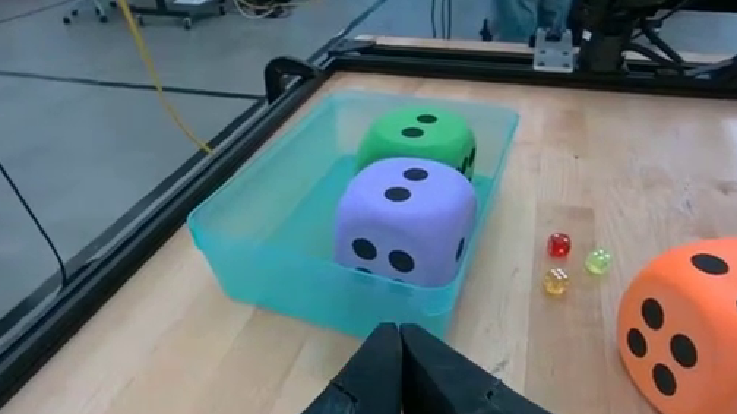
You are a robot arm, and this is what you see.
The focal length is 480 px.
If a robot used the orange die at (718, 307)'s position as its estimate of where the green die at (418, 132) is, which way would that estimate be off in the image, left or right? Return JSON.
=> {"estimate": "right"}
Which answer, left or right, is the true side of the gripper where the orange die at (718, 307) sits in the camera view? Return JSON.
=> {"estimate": "right"}
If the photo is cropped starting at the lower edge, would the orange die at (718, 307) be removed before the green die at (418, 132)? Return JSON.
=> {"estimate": "yes"}
